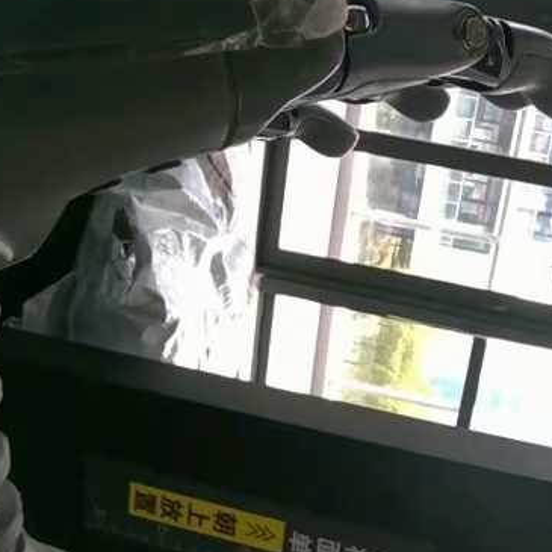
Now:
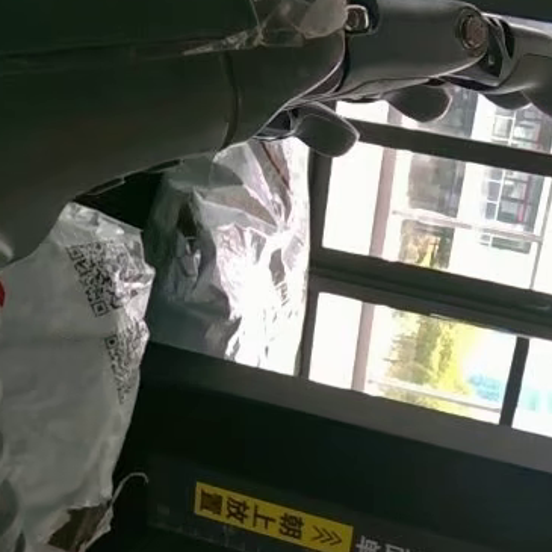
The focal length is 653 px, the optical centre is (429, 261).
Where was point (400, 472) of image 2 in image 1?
[329, 468]
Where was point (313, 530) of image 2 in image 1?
[247, 526]
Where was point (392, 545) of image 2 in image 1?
[324, 538]
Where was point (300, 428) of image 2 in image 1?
[232, 427]
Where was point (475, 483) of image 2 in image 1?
[402, 476]
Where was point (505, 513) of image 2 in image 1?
[431, 504]
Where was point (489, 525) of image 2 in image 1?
[415, 516]
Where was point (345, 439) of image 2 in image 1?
[276, 436]
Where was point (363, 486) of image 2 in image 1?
[295, 482]
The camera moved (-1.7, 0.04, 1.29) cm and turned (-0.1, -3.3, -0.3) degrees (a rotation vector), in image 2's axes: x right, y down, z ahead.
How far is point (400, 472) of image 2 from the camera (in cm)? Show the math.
Match in image 1: (329, 468)
Lens distortion: small
Corrected for the turn = (329, 468) rotated by (0.1, 3.3, 0.3) degrees = (366, 465)
Shift in x = 366 - 400 = -34 px
Pixels from centre = 366 - 429 = -63 px
Depth = (focal length * move right - pixels from centre * move ahead) / shift = (653 * (-1.7) - (-63) * 1.29) / (-34) = (-1110.1 - (-81.27)) / (-34) = -1028.83 / (-34) = 30.3 cm
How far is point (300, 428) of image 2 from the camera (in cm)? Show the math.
Match in image 1: (232, 427)
Lens distortion: small
Corrected for the turn = (232, 427) rotated by (0.1, 3.3, 0.3) degrees = (272, 422)
Shift in x = 272 - 300 = -28 px
Pixels from centre = 272 - 429 = -157 px
Depth = (focal length * move right - pixels from centre * move ahead) / shift = (653 * (-1.7) - (-157) * 1.29) / (-28) = (-1110.1 - (-202.53)) / (-28) = -907.57 / (-28) = 32.4 cm
